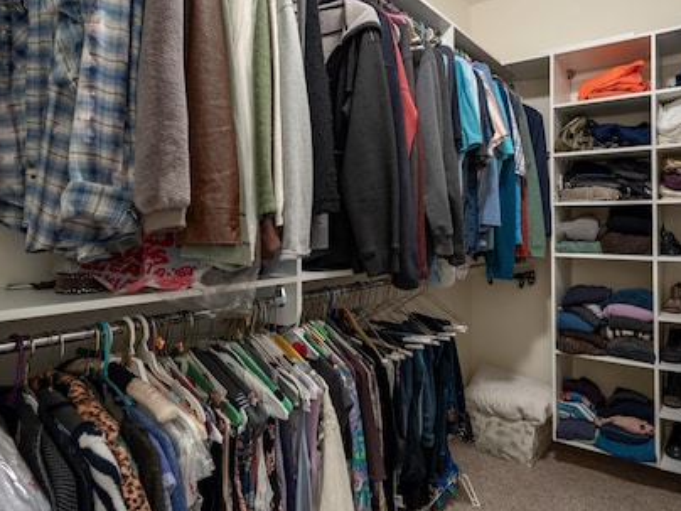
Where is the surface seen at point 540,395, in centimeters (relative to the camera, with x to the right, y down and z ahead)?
(108, 74, 222)

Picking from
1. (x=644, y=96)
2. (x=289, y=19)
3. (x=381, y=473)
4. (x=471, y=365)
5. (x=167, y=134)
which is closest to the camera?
(x=167, y=134)

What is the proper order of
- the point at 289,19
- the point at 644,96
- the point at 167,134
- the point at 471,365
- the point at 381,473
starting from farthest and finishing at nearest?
the point at 471,365 → the point at 644,96 → the point at 381,473 → the point at 289,19 → the point at 167,134

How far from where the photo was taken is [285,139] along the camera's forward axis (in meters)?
0.93

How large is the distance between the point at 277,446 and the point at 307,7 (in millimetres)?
1039

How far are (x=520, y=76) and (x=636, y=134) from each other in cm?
83

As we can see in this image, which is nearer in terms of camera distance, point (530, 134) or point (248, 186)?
point (248, 186)

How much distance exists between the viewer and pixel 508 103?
181 centimetres

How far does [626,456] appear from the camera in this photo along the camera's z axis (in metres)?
1.90

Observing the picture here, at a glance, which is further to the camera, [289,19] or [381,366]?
[381,366]

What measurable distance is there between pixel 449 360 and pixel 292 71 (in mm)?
1198

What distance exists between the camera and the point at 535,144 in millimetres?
2094

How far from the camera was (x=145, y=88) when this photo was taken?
0.74 metres

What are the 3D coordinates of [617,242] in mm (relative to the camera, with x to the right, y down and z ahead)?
(1360, -65, 1920)

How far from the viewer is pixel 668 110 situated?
5.74 ft

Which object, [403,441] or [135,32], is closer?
[135,32]

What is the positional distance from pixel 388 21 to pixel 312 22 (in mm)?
330

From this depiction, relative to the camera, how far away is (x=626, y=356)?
1.88 metres

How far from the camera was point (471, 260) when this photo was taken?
189cm

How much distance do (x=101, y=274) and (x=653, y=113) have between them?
219 centimetres

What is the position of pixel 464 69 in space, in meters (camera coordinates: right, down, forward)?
(0.47, -0.70, 1.52)

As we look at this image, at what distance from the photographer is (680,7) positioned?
6.21ft

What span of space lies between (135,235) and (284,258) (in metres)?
0.28
